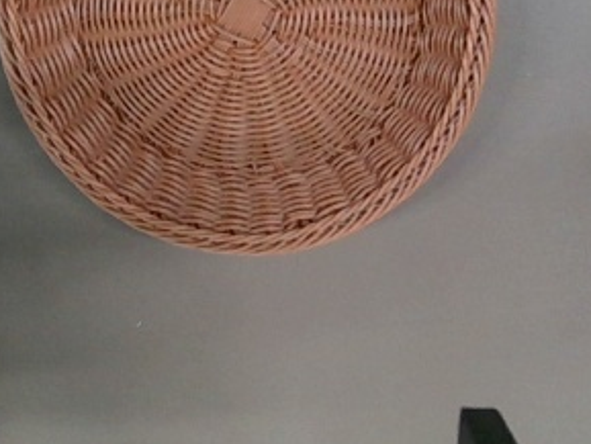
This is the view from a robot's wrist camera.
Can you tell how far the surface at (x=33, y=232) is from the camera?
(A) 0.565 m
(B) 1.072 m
A
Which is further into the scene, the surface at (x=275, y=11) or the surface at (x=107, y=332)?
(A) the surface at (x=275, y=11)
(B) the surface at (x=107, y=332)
B
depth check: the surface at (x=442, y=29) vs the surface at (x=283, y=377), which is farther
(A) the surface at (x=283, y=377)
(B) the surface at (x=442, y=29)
A
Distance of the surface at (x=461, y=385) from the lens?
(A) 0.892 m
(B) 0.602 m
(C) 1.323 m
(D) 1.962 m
B
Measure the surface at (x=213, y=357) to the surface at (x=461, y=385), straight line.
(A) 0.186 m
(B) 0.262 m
A
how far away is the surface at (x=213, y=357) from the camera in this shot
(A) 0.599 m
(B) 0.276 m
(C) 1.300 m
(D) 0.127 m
A
